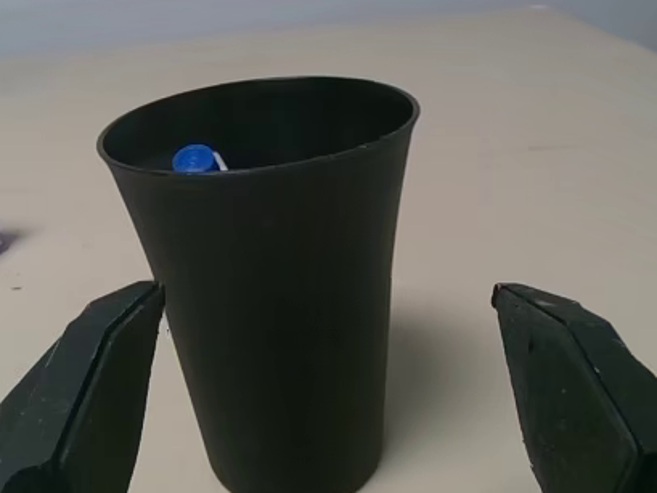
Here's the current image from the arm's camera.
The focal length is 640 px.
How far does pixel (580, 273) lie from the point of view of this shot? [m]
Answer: I'd say 0.310 m.
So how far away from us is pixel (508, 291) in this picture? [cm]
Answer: 12.2 cm, roughly.
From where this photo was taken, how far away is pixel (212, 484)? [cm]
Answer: Looks like 20.5 cm.
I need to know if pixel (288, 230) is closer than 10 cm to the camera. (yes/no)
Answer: No.
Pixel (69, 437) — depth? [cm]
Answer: Looks like 7.9 cm.
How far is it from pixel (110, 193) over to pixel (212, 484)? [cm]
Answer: It's about 28.7 cm.
